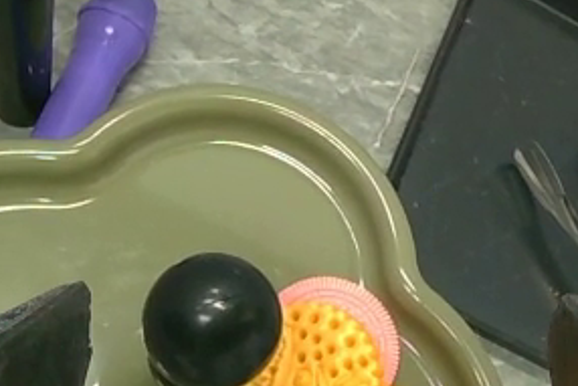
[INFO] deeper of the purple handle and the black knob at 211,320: the purple handle
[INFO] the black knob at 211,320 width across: 2.9cm
